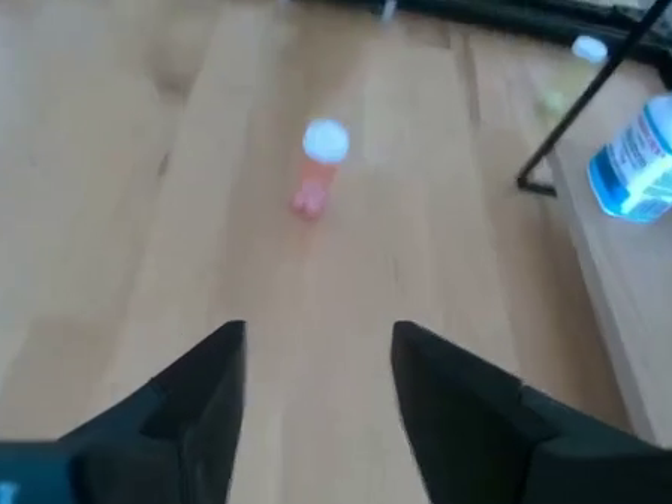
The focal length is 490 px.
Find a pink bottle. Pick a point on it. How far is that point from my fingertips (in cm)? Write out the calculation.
Where the fingertips would meet: pixel (323, 350), depth: about 10.9 cm
Pink bottle: pixel (327, 135), depth: about 28.6 cm
Ahead = object depth - fingertip depth = 28.6 - 10.9 = 17.7 cm
Right of the fingertips: about 1.9 cm
Down from the fingertips: about -9.7 cm
Distance = sqrt(ahead^2 + right^2 + down^2) = sqrt(17.7^2 + 1.9^2 + (-9.7)^2) = 20.3 cm
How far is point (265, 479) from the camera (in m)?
0.231
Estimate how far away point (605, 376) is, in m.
0.298
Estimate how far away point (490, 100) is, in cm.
45.7
